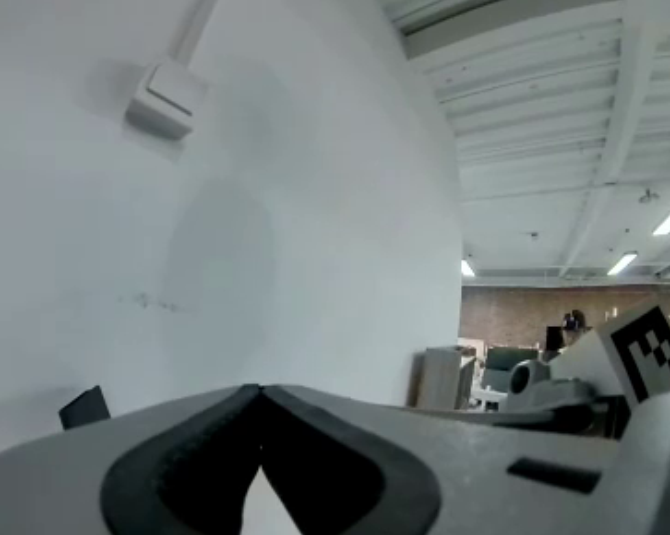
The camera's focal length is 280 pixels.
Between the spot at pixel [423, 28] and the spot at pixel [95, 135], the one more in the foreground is the spot at pixel [95, 135].
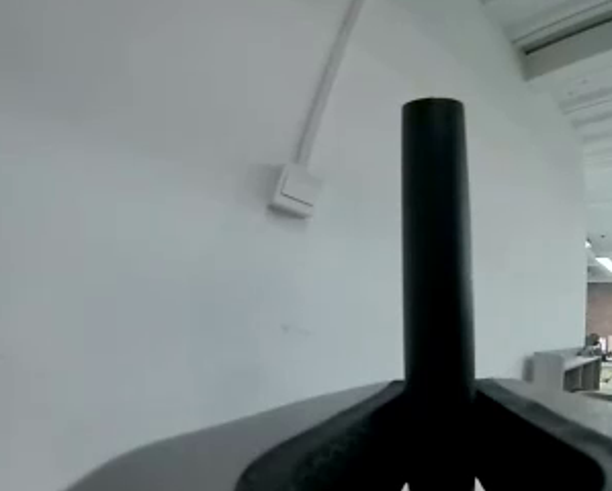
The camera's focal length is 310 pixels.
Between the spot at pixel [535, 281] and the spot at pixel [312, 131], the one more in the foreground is the spot at pixel [312, 131].
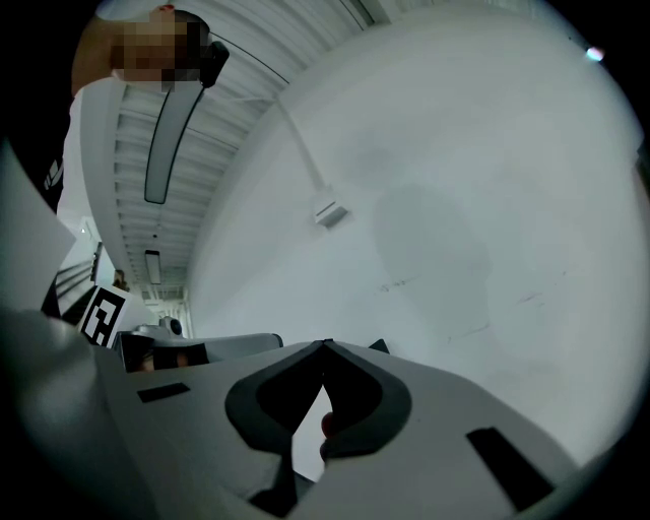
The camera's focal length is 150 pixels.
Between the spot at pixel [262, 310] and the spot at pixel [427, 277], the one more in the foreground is the spot at pixel [427, 277].
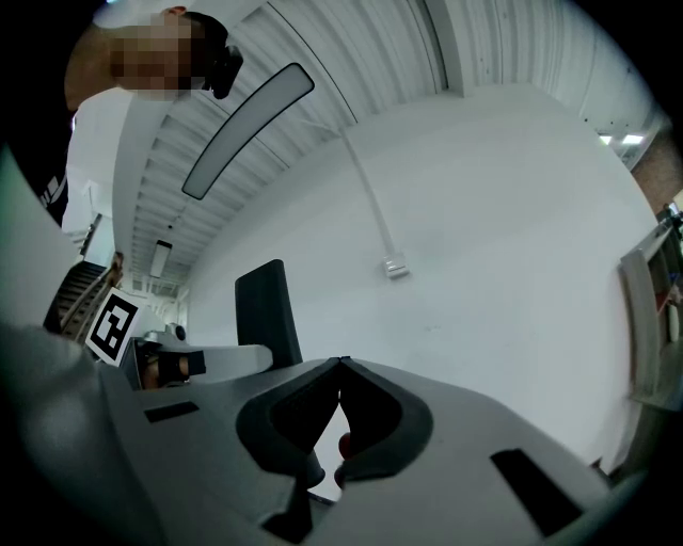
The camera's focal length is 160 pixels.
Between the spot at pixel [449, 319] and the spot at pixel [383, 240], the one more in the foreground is the spot at pixel [449, 319].
